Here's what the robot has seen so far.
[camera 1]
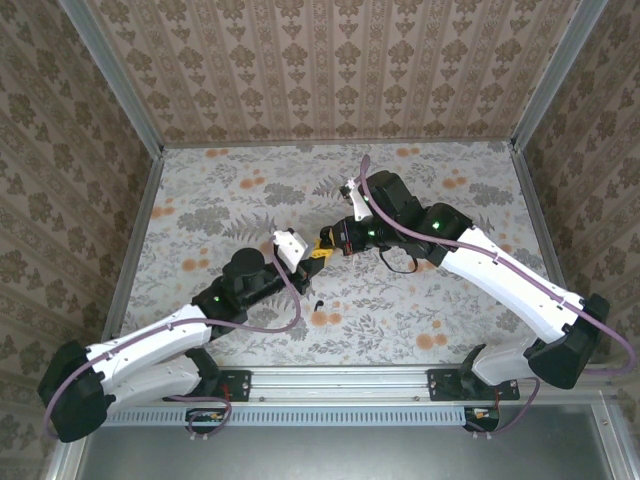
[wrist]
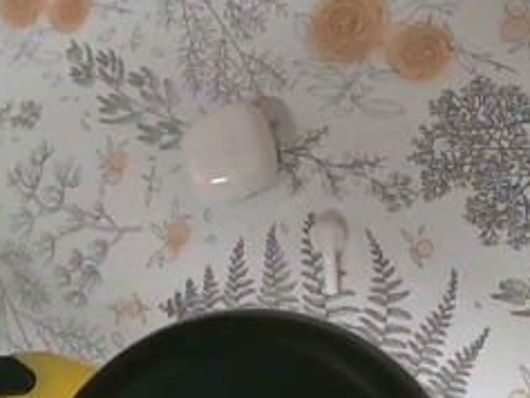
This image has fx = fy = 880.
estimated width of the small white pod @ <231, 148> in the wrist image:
1.8 inches
